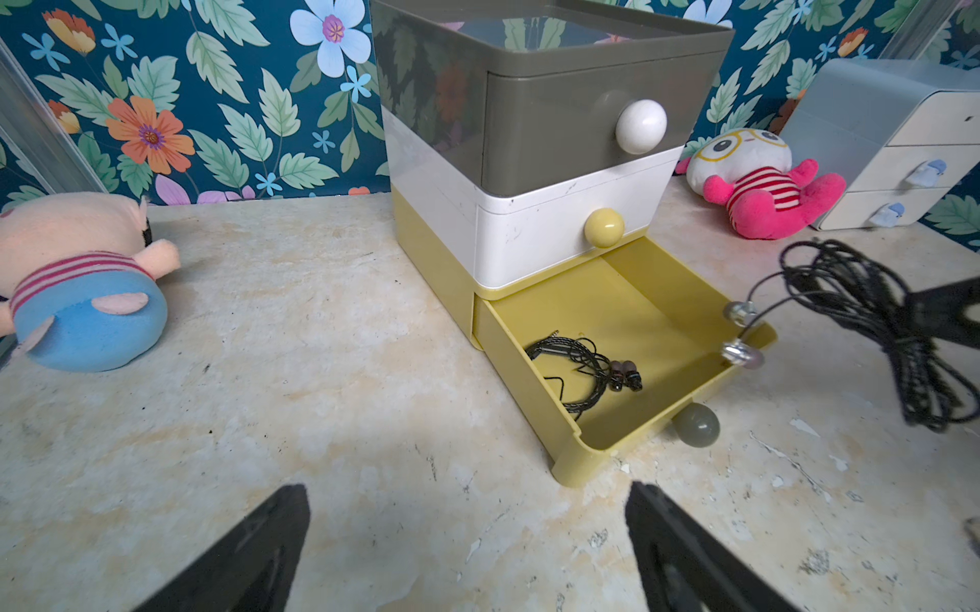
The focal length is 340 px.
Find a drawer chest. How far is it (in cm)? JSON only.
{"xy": [876, 109], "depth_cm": 38.6}
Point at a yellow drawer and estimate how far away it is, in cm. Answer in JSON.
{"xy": [631, 300], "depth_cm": 36.1}
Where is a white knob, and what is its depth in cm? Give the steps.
Position in the image: (641, 126)
Opposite edges: (624, 110), (658, 143)
Apparent span = sqrt((658 - 624)^2 + (143 - 110)^2) = 47 px
True span ≈ 2.8 cm
Distance from the camera = focal length * true span / apparent span = 340 * 2.8 / 47 = 20.3 cm
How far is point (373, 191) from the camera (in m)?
0.536
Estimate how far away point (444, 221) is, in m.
0.282
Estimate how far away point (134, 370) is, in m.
0.290
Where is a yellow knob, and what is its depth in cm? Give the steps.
Position in the image: (604, 224)
Opposite edges: (590, 214), (618, 241)
Apparent span = sqrt((618 - 590)^2 + (241 - 214)^2) = 39 px
True span ≈ 2.8 cm
Distance from the camera = focal length * true span / apparent span = 340 * 2.8 / 39 = 24.4 cm
